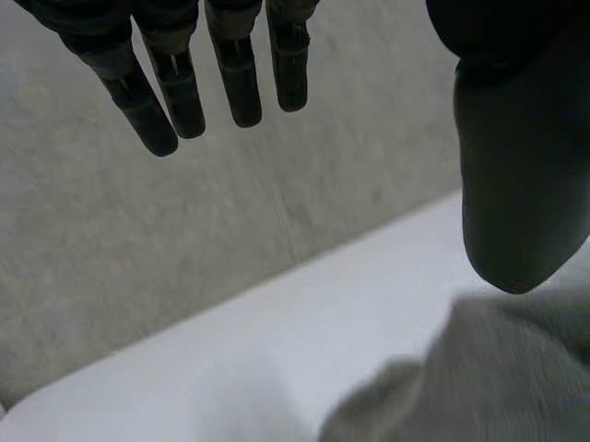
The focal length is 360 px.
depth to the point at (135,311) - 26 inches
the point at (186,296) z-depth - 27 inches
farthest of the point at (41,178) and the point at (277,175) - the point at (277,175)
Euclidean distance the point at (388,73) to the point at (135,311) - 27 inches
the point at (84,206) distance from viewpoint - 23 inches
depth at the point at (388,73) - 29 inches
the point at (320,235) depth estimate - 30 inches
